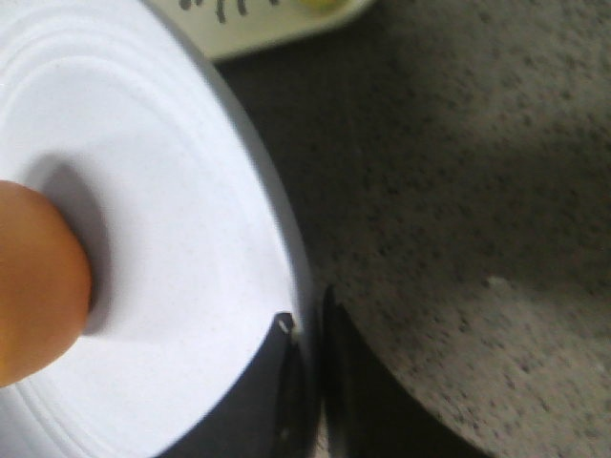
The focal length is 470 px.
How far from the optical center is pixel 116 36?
0.441 feet

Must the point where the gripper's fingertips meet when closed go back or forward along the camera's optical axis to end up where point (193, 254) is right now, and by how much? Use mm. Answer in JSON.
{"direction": "forward", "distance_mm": 30}

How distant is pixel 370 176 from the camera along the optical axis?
17.8 centimetres

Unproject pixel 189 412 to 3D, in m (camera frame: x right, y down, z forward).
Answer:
(-0.038, 0.066, 0.160)

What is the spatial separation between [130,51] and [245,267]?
70 mm

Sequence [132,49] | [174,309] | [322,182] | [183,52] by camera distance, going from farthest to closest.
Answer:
1. [322,182]
2. [174,309]
3. [132,49]
4. [183,52]

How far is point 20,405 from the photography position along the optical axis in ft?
0.700

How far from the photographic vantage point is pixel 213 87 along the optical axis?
0.345ft

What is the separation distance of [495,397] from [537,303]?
38mm

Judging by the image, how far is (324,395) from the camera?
0.089 meters

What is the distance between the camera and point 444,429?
6.6 cm

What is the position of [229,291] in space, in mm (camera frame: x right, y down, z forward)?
(-22, 22, 141)

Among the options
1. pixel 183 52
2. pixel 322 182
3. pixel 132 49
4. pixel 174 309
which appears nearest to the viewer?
pixel 183 52

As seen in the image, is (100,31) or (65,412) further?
(65,412)

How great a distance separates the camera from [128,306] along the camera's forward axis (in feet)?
0.551

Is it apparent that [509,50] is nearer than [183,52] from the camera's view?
No

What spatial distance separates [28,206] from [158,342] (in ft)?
0.210

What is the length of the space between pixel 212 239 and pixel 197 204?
0.012 m

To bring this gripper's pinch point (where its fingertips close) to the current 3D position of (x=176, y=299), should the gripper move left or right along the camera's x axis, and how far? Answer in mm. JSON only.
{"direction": "left", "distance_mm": 44}

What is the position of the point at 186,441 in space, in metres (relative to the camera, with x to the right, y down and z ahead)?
(-0.016, 0.031, 0.065)

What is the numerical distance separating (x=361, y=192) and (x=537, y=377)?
0.087 metres

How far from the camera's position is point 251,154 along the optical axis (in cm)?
9.8

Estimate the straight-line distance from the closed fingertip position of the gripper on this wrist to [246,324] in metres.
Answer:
0.030

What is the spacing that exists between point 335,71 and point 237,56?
4.9 centimetres

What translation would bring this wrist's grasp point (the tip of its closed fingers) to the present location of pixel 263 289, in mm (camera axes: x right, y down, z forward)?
(-14, -12, 17)

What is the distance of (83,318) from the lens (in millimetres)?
169

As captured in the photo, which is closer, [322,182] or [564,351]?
[564,351]
